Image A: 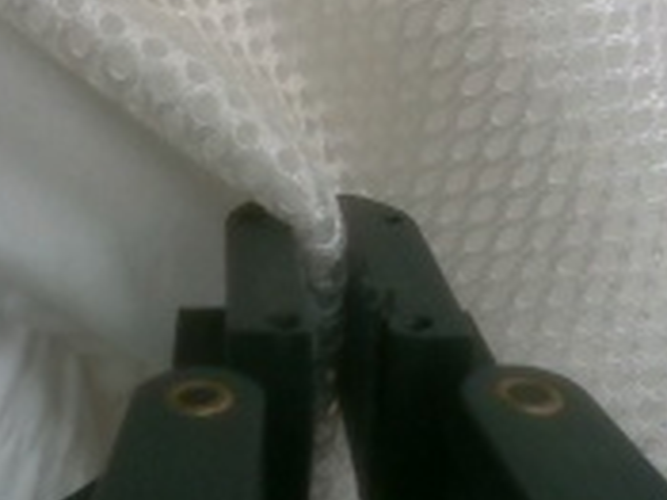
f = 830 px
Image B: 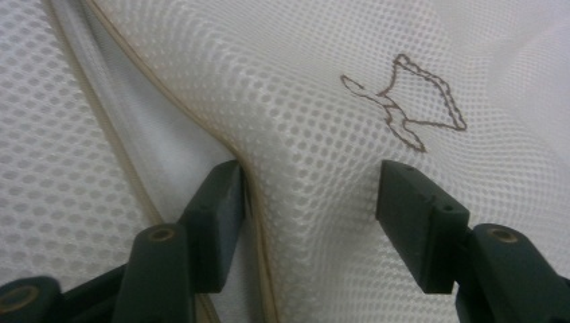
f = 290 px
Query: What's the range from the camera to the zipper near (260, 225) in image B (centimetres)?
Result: 8.8 cm
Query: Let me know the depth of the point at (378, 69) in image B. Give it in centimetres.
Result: 15.1 cm
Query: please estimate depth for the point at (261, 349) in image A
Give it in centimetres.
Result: 7.5 cm
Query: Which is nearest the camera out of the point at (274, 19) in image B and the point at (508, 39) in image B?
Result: the point at (274, 19) in image B
